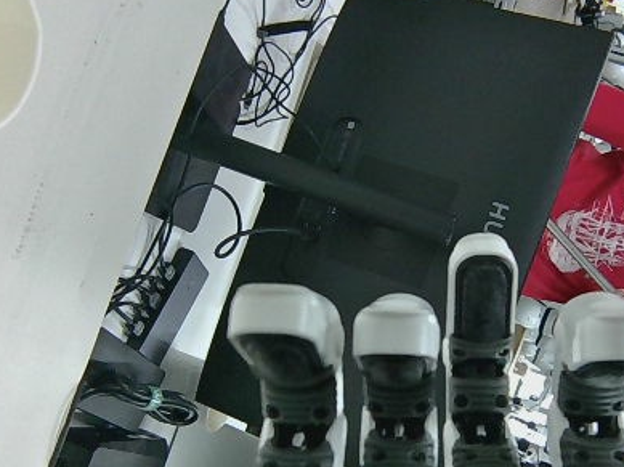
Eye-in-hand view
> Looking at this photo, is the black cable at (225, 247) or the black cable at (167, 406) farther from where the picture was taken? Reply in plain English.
The farther one is the black cable at (225, 247).
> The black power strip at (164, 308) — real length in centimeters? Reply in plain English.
I make the black power strip at (164, 308) about 13.4 centimetres.
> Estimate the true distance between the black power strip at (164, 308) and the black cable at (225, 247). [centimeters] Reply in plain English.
Just about 15.1 centimetres.
